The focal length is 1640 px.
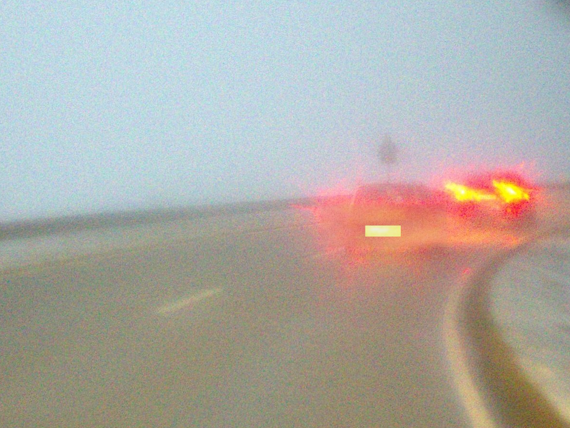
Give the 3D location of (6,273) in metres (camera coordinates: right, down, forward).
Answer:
(-4.09, 0.86, 24.01)

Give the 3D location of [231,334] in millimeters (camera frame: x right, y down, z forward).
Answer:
(-519, 1161, 15878)

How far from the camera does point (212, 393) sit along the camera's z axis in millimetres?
11789

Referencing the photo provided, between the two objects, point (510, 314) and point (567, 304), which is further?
point (567, 304)

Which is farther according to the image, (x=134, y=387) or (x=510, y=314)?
(x=510, y=314)

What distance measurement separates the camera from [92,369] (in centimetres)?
1328

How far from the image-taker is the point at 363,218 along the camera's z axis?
3011cm

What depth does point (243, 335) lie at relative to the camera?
638 inches

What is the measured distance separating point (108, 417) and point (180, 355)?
3.92 m

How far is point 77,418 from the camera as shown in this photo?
10.4 meters

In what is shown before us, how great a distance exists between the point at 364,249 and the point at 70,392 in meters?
18.5

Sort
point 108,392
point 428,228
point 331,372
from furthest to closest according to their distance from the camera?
point 428,228 → point 331,372 → point 108,392

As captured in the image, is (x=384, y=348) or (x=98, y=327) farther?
(x=98, y=327)

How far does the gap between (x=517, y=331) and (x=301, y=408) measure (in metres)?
5.39

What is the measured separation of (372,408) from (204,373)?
2.11 meters

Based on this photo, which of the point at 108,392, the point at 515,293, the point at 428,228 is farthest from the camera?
the point at 428,228

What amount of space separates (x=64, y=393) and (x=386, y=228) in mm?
18691

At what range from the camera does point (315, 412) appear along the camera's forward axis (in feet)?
35.9

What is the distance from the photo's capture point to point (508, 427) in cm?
1062

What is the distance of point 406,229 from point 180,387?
1799 cm

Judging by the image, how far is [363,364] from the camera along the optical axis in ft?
45.3

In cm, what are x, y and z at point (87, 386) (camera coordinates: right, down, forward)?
(-144, 125, 1197)

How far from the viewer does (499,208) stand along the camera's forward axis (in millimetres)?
42278
